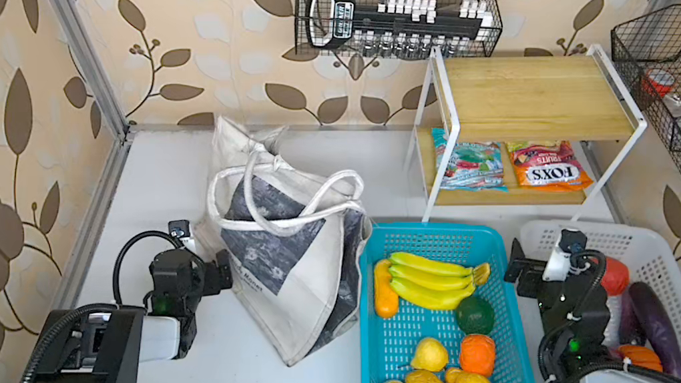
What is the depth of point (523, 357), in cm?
77.1
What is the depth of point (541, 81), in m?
0.84
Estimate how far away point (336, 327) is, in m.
0.86
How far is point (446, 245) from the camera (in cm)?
94.4
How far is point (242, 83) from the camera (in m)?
1.16
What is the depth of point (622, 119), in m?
0.78
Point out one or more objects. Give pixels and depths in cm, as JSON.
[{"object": "green banana bunch", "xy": [420, 281], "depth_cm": 91.6}, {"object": "green avocado", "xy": [475, 315], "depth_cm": 85.6}, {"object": "orange Fox's candy bag", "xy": [541, 167], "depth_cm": 90.8}, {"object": "white wooden shelf rack", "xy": [485, 97], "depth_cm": 81.8}, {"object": "red green candy bag", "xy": [474, 166], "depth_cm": 90.4}, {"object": "orange tangerine", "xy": [478, 353], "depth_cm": 81.8}]
